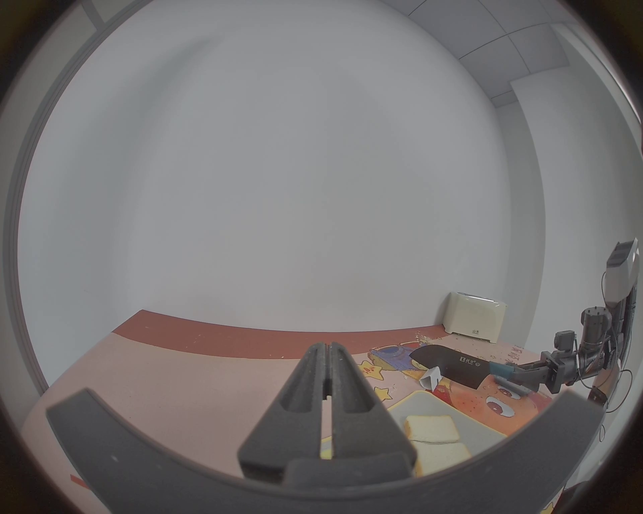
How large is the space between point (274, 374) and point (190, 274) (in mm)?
268

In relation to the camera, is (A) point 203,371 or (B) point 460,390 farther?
(B) point 460,390

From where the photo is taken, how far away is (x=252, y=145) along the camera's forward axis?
345 mm

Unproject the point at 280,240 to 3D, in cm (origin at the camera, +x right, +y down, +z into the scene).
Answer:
(-9.8, -3.9, 38.9)

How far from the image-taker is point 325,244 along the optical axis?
43.0 centimetres

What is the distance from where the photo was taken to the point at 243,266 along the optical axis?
36.4cm

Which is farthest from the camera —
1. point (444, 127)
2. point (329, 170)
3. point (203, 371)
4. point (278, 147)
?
point (444, 127)

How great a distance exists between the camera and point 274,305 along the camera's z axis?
0.40 metres

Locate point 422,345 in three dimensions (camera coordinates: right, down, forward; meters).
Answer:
(0.293, 0.261, 0.441)

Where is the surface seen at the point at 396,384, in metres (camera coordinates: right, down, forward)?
(0.133, 0.232, 0.261)

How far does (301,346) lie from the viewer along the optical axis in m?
0.35

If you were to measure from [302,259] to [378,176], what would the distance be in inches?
13.00

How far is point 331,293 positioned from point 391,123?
0.59 m

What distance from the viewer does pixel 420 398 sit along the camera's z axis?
0.22m

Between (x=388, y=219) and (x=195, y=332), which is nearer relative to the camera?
(x=195, y=332)

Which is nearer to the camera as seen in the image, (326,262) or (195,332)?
(195,332)

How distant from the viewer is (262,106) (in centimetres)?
33.9

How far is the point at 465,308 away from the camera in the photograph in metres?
0.54

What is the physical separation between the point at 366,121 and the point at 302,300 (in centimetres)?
56.0

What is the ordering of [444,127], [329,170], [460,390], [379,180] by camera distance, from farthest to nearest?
[444,127], [379,180], [329,170], [460,390]

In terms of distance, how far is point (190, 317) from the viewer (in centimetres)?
32.4

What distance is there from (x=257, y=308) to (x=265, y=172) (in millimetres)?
313

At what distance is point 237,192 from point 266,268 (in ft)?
0.60
